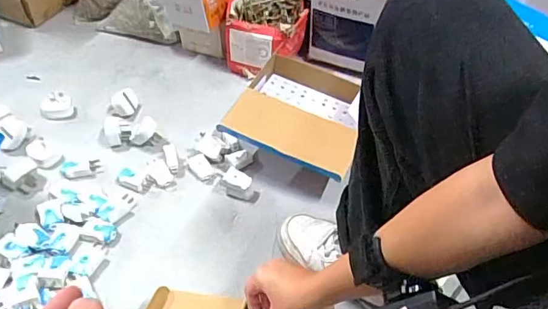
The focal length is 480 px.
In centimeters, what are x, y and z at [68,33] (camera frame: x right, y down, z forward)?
(-44.9, -26.3, 108.6)

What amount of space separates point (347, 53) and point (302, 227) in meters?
0.423

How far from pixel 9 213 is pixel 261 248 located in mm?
371

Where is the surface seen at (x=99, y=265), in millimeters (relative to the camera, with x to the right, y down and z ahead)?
(-241, 154, 678)

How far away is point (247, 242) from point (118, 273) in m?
0.184

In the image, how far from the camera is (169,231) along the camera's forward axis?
2.408 ft

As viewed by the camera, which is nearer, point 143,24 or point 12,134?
point 12,134

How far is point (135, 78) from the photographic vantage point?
3.227 ft

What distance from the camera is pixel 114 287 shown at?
65.9 cm

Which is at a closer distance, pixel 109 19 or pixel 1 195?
pixel 1 195

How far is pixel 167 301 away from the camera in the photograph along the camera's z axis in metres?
0.598

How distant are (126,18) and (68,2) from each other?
17.8cm

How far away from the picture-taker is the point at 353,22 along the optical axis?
2.972ft

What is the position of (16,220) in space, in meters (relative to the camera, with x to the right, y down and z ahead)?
(-0.371, 0.096, 0.713)

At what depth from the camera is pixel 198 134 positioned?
860 millimetres

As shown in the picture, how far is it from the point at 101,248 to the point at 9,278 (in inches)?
4.62

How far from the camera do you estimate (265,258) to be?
70.4 centimetres

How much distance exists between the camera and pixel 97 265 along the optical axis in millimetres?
677

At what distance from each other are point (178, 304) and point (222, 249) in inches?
5.38

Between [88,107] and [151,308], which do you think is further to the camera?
[88,107]

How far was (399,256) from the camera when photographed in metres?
0.378

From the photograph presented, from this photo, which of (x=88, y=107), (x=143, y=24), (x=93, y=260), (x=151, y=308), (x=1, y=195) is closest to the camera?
(x=151, y=308)

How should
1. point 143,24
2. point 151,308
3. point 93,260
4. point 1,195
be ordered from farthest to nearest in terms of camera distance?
point 143,24 → point 1,195 → point 93,260 → point 151,308
